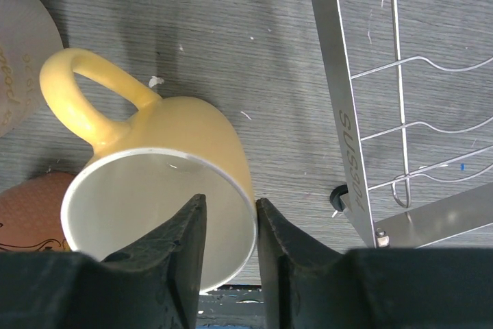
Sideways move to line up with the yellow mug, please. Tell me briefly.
About 1.6 cm to the left.

